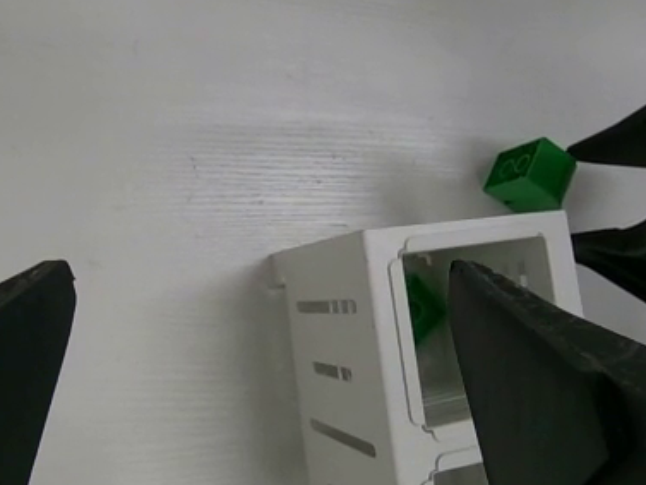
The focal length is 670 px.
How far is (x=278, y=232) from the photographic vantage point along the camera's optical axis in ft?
1.333

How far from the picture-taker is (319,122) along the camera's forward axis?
42.3 cm

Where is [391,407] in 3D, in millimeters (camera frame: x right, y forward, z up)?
(28, 279, -67)

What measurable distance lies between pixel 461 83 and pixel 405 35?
0.169 ft

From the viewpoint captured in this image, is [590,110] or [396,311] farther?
[590,110]

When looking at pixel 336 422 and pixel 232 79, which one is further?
pixel 232 79

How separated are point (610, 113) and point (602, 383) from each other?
18.68 inches

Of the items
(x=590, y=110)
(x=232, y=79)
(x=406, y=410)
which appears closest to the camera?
(x=406, y=410)

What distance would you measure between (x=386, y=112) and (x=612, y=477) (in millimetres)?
379

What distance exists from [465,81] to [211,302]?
0.760 ft

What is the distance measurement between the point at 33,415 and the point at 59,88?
28.9cm

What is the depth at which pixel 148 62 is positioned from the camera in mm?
389

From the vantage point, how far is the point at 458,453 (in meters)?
0.287

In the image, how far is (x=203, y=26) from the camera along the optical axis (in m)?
0.403

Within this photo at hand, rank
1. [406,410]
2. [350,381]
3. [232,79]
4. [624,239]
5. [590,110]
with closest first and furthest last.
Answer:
[406,410] < [350,381] < [624,239] < [232,79] < [590,110]

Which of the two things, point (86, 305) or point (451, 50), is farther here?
point (451, 50)

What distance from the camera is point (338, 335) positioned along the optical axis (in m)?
0.319

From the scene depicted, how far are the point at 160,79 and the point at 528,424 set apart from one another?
1.106ft

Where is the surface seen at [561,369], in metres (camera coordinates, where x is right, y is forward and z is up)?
(0.031, 0.091, -0.017)

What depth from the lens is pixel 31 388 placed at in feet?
0.407

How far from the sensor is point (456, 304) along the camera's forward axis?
143mm

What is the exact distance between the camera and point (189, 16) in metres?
0.400

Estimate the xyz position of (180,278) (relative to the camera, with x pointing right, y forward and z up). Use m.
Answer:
(-0.082, 0.384, -0.020)
